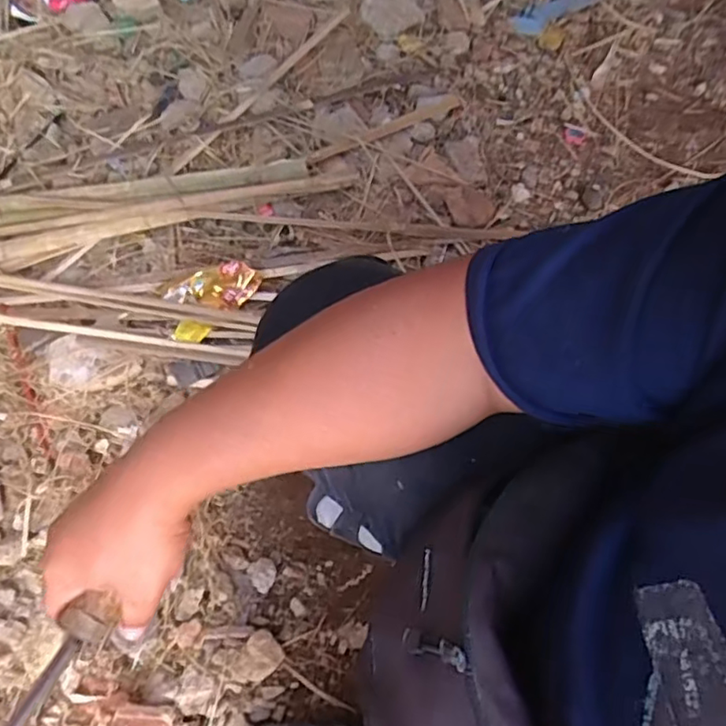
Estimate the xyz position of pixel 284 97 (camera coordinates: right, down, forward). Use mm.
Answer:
(-126, -427, 972)

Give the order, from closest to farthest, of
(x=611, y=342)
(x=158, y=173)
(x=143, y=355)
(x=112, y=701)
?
(x=611, y=342) → (x=112, y=701) → (x=143, y=355) → (x=158, y=173)

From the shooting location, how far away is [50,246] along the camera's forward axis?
881mm

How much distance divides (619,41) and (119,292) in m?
0.919

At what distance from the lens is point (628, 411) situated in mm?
308

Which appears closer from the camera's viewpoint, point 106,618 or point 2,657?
point 106,618

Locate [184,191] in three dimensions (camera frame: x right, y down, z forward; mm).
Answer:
(-259, -252, 900)

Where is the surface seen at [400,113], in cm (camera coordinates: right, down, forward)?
(6.1, -40.3, 97.0)

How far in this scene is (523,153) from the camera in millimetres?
948

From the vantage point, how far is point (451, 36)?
39.96 inches

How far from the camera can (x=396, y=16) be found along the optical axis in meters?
0.990

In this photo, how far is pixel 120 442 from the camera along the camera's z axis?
33.37 inches

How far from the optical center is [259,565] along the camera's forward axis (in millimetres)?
773

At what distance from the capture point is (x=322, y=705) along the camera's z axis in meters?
0.735

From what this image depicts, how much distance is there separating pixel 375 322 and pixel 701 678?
0.734 ft

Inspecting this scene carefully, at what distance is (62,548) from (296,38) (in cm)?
90.7

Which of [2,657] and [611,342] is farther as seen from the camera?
[2,657]

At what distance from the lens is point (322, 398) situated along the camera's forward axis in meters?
0.353

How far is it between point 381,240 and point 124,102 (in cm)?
49.4

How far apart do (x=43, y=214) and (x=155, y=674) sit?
0.635 m

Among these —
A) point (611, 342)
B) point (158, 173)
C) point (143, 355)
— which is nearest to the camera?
point (611, 342)

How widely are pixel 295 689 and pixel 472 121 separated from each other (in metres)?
0.840
